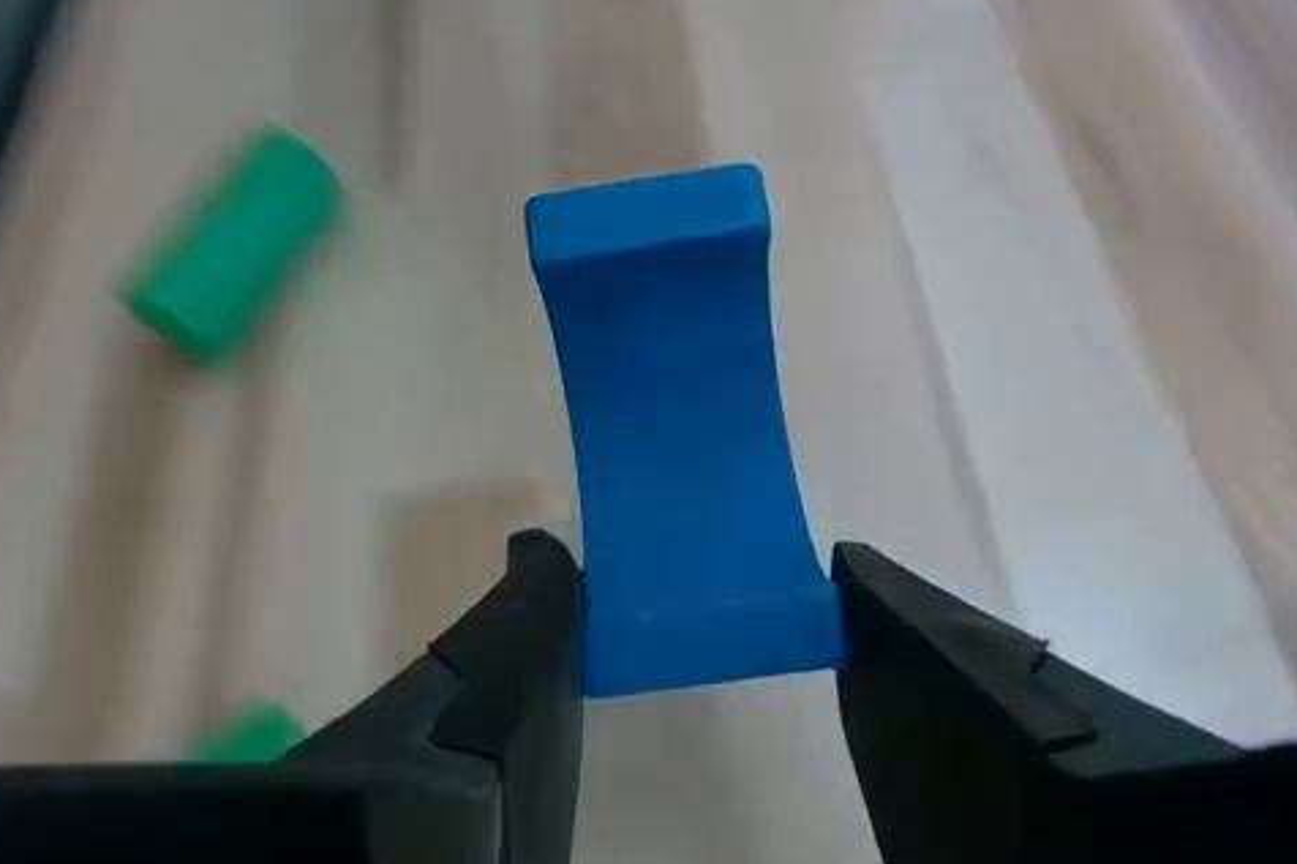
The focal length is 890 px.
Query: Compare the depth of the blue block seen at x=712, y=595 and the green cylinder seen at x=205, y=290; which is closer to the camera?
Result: the blue block
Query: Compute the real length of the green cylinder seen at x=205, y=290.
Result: 63 mm
